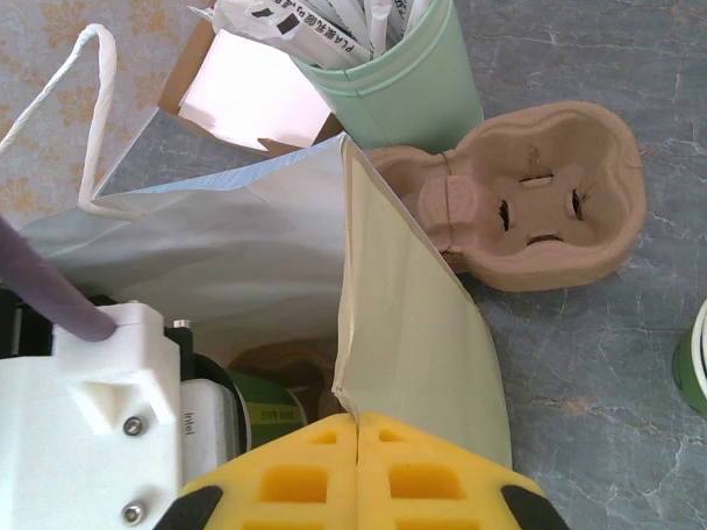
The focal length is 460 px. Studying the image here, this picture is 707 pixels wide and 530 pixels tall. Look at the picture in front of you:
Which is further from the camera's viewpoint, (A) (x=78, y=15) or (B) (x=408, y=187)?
(A) (x=78, y=15)

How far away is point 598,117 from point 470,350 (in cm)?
15.8

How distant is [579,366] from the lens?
0.304 m

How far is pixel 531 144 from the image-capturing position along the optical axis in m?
0.283

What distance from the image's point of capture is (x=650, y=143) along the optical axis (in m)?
0.323

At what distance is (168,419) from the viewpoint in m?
0.115

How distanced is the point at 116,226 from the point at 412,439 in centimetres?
11.2

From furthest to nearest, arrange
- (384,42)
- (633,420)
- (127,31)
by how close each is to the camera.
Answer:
(127,31), (633,420), (384,42)

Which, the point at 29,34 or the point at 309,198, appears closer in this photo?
the point at 309,198

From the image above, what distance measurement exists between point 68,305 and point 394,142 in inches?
10.13

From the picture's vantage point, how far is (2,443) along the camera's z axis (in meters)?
0.108

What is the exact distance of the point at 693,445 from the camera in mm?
270

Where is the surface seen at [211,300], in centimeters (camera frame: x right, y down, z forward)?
(-6.6, 1.6, 21.1)

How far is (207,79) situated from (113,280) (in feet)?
1.204

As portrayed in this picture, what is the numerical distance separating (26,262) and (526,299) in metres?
0.308

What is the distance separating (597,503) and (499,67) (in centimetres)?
33.8

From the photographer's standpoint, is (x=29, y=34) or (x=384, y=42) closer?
(x=384, y=42)

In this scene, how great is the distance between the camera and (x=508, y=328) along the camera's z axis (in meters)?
0.329

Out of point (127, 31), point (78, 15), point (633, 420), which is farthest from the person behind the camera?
point (127, 31)

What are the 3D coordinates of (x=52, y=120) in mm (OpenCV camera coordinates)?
(-365, -176, 550)

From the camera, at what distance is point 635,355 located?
0.293 m

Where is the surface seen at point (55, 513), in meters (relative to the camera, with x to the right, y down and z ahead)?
(-0.068, 0.057, 0.105)

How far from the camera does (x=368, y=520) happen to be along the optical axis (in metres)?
0.056
